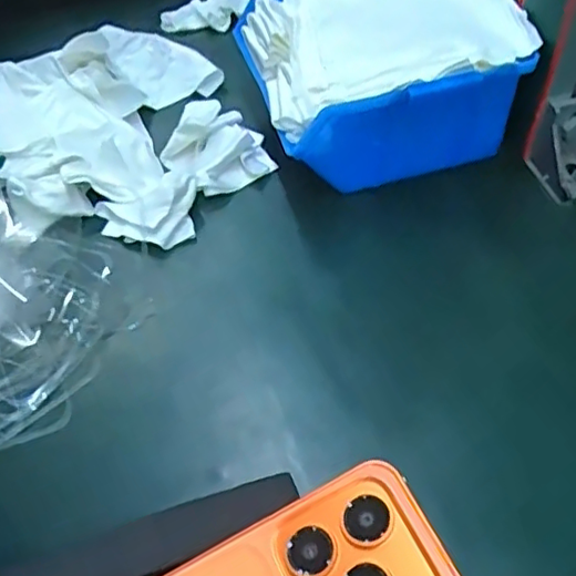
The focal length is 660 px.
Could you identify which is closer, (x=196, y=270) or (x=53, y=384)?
(x=53, y=384)

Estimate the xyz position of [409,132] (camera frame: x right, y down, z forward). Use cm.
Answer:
(6.2, -8.0, 34.0)

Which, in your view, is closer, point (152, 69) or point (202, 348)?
point (202, 348)

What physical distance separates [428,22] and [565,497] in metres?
0.238

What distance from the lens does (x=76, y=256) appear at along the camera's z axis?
33.0 centimetres

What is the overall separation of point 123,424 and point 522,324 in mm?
189

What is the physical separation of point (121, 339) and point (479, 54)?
0.220 meters

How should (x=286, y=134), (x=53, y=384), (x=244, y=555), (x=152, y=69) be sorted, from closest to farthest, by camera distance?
1. (x=244, y=555)
2. (x=53, y=384)
3. (x=286, y=134)
4. (x=152, y=69)

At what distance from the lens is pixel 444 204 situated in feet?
1.155

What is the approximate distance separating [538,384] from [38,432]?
22.0 cm

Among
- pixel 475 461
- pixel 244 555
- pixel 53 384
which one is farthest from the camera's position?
pixel 53 384

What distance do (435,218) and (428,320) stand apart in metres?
0.063

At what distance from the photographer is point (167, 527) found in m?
0.230

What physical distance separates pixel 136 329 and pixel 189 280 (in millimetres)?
37

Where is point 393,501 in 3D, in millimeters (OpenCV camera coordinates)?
(34, 69, 210)

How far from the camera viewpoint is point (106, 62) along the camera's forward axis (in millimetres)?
414

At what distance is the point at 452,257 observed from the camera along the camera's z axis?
33.1 centimetres

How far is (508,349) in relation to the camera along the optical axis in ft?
0.979

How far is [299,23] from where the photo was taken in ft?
1.171

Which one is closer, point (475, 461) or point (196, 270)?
point (475, 461)

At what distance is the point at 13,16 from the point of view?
1.665ft

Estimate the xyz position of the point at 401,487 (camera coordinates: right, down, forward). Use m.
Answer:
(0.037, 0.066, 0.214)

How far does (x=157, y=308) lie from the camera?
1.073 feet
